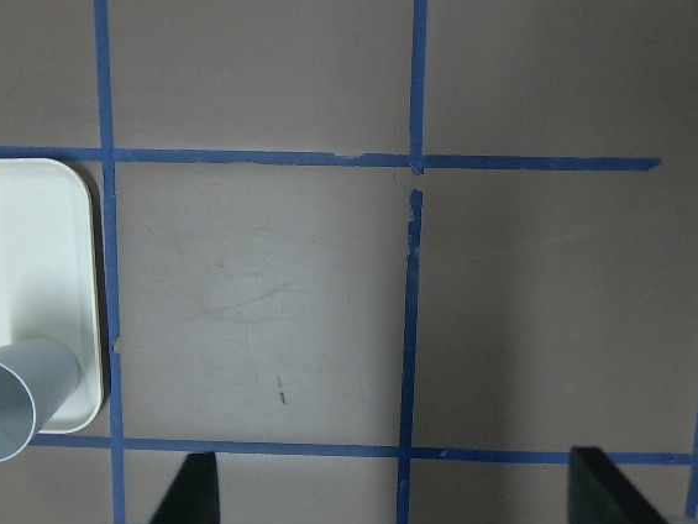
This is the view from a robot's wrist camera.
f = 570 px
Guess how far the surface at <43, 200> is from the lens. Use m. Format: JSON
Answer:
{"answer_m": 0.448}
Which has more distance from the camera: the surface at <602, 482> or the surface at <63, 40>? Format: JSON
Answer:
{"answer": "surface at <63, 40>"}
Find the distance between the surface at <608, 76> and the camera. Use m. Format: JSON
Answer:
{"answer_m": 0.429}
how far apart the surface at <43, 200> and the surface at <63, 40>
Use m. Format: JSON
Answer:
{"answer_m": 0.124}
